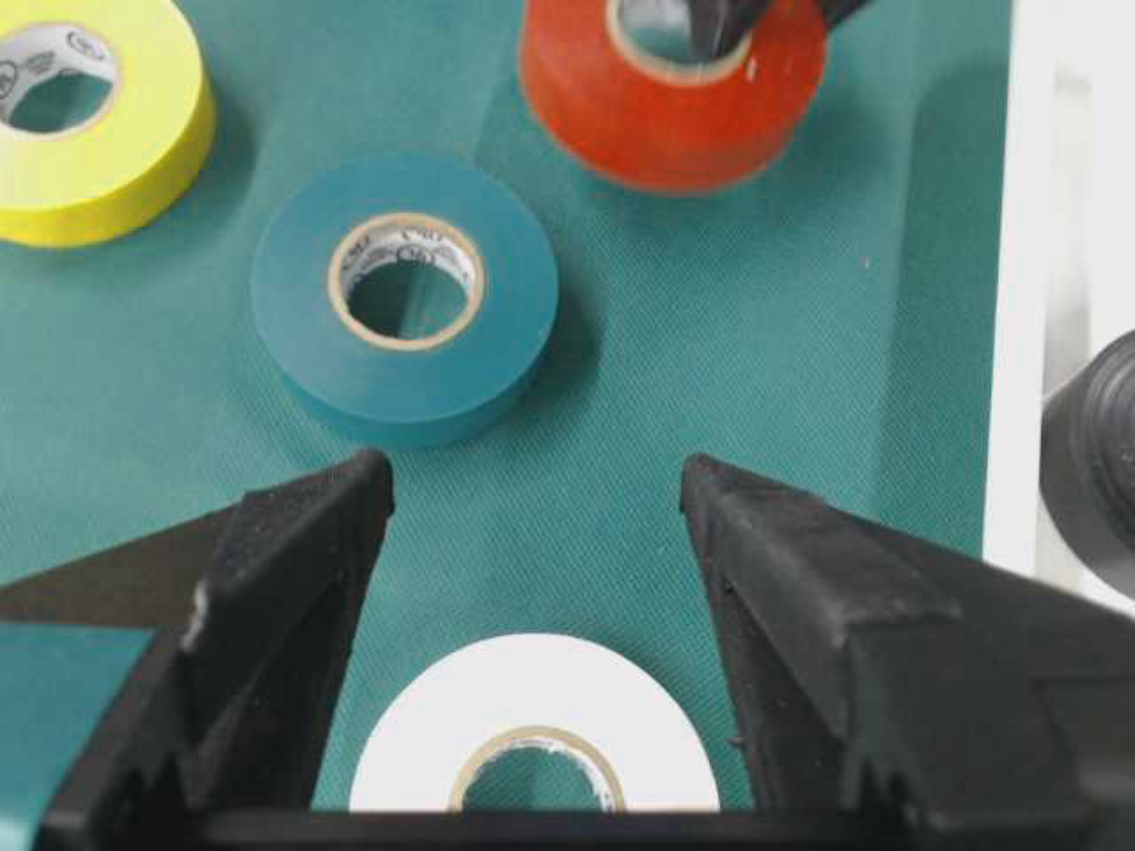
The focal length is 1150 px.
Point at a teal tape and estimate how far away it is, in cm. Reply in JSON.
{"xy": [435, 211], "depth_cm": 27.8}
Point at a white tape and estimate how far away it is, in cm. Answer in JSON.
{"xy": [564, 695], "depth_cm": 24.0}
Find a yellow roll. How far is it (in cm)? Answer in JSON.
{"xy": [84, 185], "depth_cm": 27.2}
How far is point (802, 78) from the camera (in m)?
0.25
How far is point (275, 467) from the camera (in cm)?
27.1
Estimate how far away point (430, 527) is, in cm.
26.9
